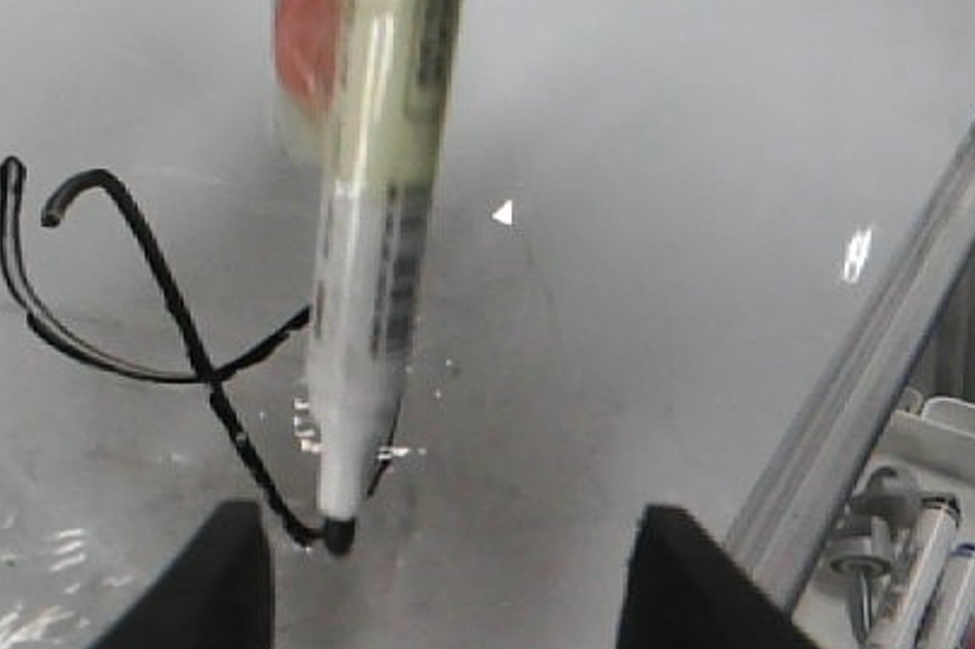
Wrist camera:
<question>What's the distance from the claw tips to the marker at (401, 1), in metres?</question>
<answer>0.066</answer>
